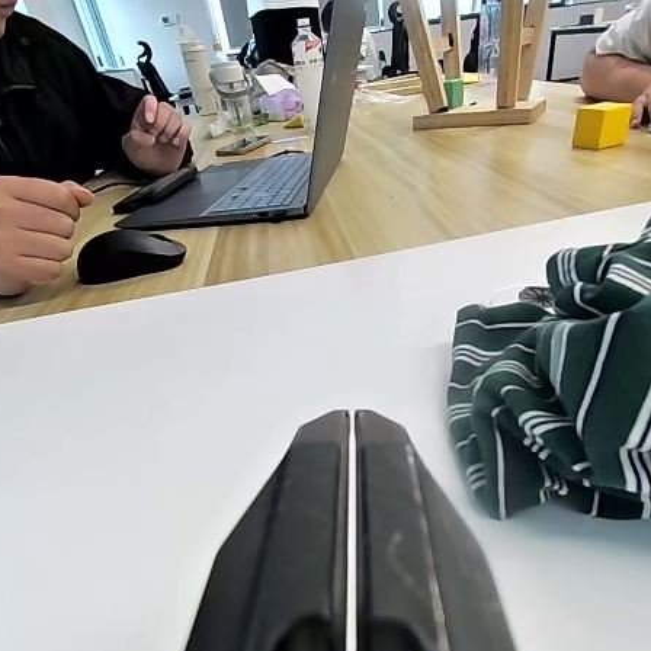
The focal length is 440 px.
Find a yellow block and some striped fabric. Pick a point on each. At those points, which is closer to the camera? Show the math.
Yellow block: pixel (603, 122), depth ≈ 53.2 cm
Striped fabric: pixel (635, 401), depth ≈ 12.3 cm
Compare the depths: 12.3 < 53.2
Closer to the camera: striped fabric
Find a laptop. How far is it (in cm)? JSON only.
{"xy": [276, 188], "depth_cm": 56.0}
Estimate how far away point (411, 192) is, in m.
0.488
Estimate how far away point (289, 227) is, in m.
0.456
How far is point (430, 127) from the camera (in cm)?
78.0
